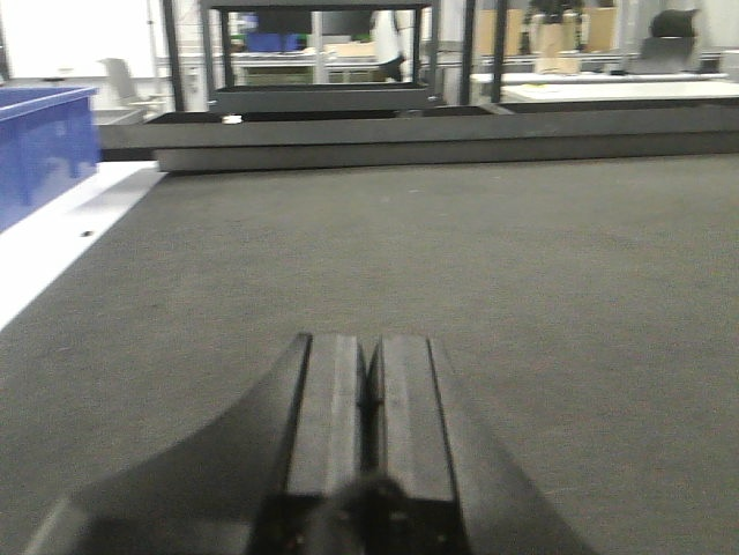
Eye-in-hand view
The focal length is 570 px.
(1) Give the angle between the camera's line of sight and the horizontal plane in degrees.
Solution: 23
